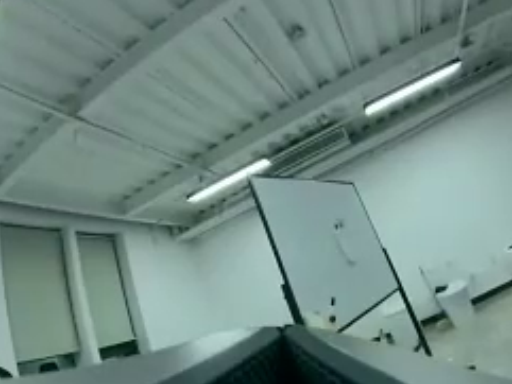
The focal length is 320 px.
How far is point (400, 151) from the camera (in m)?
4.284
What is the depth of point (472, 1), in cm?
274.1
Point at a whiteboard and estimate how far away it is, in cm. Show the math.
Location: (332, 247)
Edge pixels: (295, 178), (358, 316)
Span in the image = √((358 - 295)² + (316 - 178)²) = 152 px
Real span ≈ 86.8 cm
Distance from the camera = focal length × real span / span in the image = 320 × 86.8 / 152 = 182.7 cm
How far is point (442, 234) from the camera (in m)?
3.864
